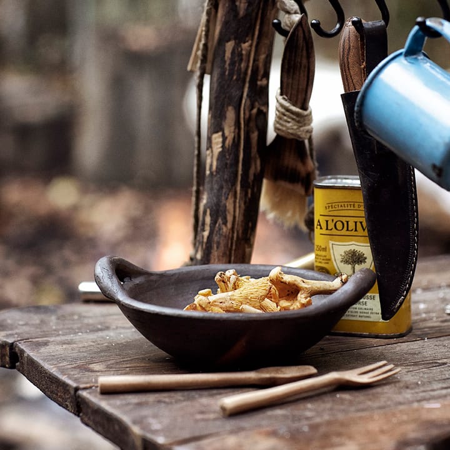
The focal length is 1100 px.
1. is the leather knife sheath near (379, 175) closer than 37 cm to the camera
Nope.
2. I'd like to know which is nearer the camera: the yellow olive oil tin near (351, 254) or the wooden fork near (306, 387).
wooden fork
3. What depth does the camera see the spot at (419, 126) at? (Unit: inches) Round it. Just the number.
29
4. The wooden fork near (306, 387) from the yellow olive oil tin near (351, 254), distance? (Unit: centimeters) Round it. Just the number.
19
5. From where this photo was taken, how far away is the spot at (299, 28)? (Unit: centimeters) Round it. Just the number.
96
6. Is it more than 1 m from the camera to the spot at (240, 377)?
Nope.
